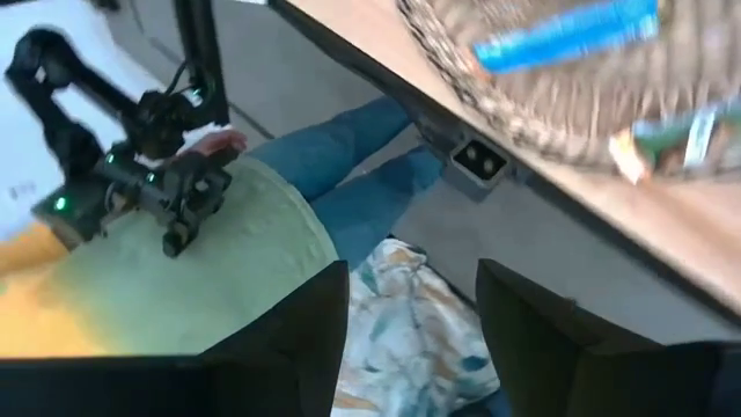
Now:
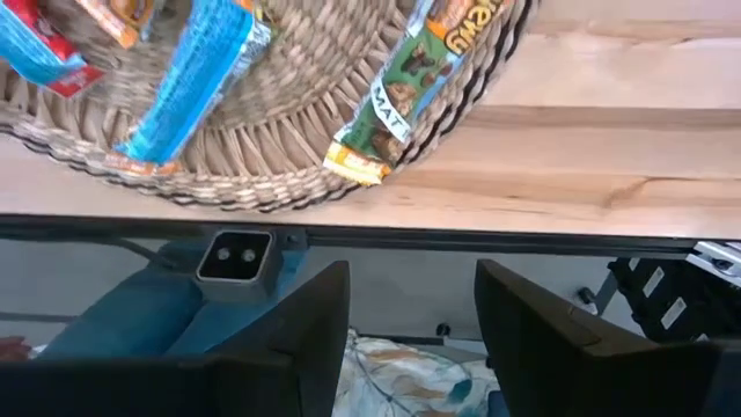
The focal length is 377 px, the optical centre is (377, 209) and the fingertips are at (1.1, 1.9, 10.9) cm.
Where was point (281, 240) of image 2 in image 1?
[510, 169]
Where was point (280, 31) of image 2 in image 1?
[663, 34]
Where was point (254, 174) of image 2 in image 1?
[536, 114]
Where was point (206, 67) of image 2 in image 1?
[594, 29]
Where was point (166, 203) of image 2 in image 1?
[451, 93]
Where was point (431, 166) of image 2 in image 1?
[679, 192]
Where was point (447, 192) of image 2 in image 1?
[672, 218]
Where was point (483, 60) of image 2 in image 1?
out of view
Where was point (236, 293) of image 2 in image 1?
[464, 185]
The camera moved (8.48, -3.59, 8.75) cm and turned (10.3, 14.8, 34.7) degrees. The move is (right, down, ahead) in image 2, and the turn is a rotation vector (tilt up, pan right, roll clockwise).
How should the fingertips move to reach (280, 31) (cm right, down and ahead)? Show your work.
Same point in image 1: (663, 34)
Lens distortion: small
Corrected for the turn = (663, 34) rotated by (-10.3, -14.8, -34.7) degrees = (422, 41)
Shift in x = 422 - 280 = 142 px
Pixels from centre = 422 - 377 = 45 px
Depth = (focal length · move right - pixels from centre · move ahead) / shift = (377 · 8.48 - 45 · 8.75) / 142 = (3196.96 - 393.75) / 142 = 2803.21 / 142 = 19.7 cm
Right of the camera = (x - centre x) · depth / focal length = (280 - 377) · 19.7 / 377 = -5.1 cm
Down from the camera = (y - centre y) · depth / focal length = (31 - 209) · 19.7 / 377 = -9.3 cm
From the fingertips = (right, down, depth) - fingertips = (-5.1, -9.3, 19.7) - (1.1, 1.9, 10.9) = (-6.2, -11.2, 8.8) cm
Would closing now pinch that exact spot? no
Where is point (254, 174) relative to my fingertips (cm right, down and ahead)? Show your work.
Same point in image 1: (536, 114)
Lens distortion: small
Corrected for the turn = (536, 114) rotated by (-10.3, -14.8, -34.7) degrees = (377, 144)
Shift in x = 377 - 254 = 123 px
Pixels from centre = 377 - 377 = 0 px
Depth = (focal length · move right - pixels from centre · move ahead) / shift = (377 · 8.48 - 0 · 8.75) / 123 = (3196.96 - 0) / 123 = 3196.96 / 123 = 26.0 cm
Right of the camera = (x - centre x) · depth / focal length = (254 - 377) · 26.0 / 377 = -8.5 cm
Down from the camera = (y - centre y) · depth / focal length = (174 - 209) · 26.0 / 377 = -2.4 cm
From the fingertips = (right, down, depth) - fingertips = (-8.5, -2.4, 26.0) - (1.1, 1.9, 10.9) = (-9.6, -4.3, 15.1) cm
Would closing now pinch that exact spot? no
